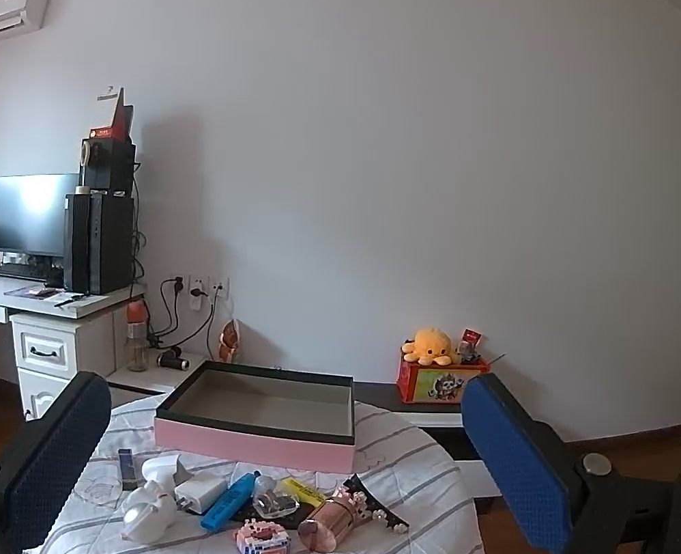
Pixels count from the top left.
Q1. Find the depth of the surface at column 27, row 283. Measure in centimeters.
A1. 135.1

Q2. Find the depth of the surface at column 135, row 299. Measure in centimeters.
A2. 158.1

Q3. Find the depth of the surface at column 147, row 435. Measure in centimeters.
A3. 54.3

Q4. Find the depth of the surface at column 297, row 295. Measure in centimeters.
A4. 167.4

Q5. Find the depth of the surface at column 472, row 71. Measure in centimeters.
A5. 160.9

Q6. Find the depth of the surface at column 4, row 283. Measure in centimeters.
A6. 129.4

